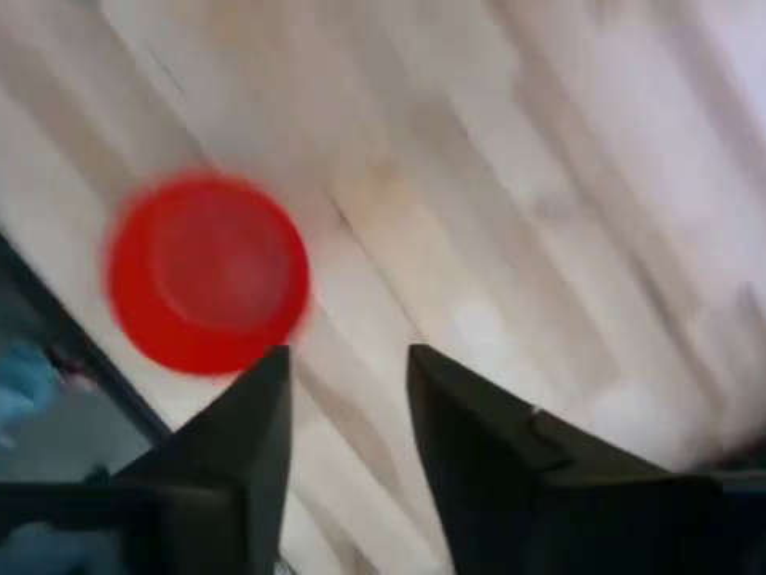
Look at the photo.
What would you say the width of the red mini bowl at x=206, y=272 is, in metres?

0.118 metres, roughly.

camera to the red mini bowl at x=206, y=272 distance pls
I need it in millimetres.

Estimated at 332 millimetres.

